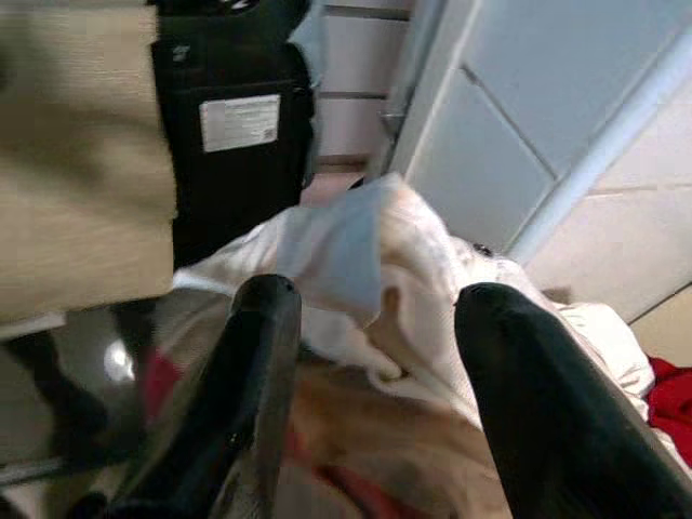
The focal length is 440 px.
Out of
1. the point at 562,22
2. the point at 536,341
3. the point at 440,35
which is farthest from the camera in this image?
the point at 440,35

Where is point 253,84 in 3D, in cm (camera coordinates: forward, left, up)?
(34.1, 7.2, 13.1)

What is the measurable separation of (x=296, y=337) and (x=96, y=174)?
1.040 feet

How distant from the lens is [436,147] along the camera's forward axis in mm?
310

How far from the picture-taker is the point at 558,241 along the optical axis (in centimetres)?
24.6

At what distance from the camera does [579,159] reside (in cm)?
20.3

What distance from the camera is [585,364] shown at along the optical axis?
6.8 cm

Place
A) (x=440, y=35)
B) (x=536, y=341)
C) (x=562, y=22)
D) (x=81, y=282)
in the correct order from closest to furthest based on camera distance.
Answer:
1. (x=536, y=341)
2. (x=562, y=22)
3. (x=440, y=35)
4. (x=81, y=282)

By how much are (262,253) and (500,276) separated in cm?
10.8

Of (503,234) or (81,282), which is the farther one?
(81,282)

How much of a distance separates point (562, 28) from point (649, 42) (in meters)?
0.043

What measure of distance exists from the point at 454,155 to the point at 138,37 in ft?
0.725

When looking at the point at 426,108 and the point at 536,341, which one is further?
the point at 426,108

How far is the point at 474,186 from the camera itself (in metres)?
0.278

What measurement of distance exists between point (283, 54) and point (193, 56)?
0.069 m

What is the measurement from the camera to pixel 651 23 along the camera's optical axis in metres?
0.164

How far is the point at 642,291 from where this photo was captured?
0.365 m

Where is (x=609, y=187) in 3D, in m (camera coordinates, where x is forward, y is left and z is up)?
(0.211, -0.128, 0.032)

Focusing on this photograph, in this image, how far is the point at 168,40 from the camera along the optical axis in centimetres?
29.4

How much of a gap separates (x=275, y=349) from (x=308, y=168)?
39.1 cm

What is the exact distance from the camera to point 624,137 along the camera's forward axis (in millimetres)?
184

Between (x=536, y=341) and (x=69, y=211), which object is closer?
(x=536, y=341)

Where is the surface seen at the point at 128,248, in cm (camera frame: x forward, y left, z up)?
(40.4, 20.1, 0.5)
